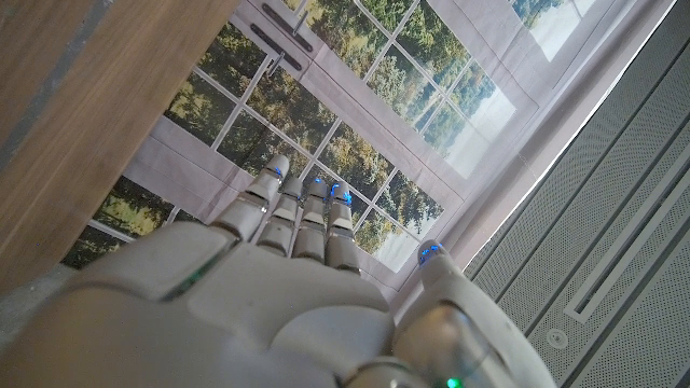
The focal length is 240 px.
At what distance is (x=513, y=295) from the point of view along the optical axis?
1220 mm

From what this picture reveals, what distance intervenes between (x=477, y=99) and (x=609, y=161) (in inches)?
45.87

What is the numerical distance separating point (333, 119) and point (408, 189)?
26.8cm

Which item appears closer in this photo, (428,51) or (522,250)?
(428,51)

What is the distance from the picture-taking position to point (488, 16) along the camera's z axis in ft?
2.009

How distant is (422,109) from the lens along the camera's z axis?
24.84 inches

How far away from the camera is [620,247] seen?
1046mm

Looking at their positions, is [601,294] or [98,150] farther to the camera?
[601,294]

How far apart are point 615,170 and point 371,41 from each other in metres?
1.450

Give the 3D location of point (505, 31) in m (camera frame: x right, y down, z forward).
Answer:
(0.407, -0.412, 0.630)

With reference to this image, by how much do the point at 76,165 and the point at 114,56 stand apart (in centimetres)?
17.9

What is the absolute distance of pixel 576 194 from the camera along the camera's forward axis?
1276 mm

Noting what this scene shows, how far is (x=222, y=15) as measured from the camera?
1.537ft

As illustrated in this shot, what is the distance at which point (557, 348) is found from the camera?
0.998 metres

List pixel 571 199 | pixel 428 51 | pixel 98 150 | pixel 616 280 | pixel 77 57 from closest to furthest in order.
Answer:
pixel 77 57
pixel 98 150
pixel 428 51
pixel 616 280
pixel 571 199

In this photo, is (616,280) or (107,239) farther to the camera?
(616,280)

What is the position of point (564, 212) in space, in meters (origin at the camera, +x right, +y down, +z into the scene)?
(1.131, 0.050, 1.268)

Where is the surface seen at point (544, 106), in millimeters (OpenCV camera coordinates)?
(569, -259, 702)

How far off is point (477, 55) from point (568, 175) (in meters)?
1.164

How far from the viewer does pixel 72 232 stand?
0.473 metres

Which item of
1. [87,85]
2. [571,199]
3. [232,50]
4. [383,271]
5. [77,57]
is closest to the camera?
[77,57]

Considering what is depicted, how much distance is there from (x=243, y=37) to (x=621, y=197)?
65.51 inches

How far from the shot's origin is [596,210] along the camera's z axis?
3.871ft
